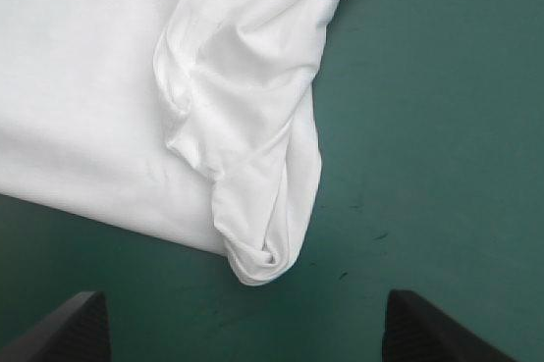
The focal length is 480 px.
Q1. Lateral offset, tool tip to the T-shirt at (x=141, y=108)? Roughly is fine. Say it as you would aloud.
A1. Six centimetres left.

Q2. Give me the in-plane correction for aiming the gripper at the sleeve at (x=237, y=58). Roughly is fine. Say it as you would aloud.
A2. Zero centimetres left and five centimetres up.

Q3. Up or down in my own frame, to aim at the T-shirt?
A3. Up.

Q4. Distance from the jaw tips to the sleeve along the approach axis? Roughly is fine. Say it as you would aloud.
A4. Eighteen centimetres.

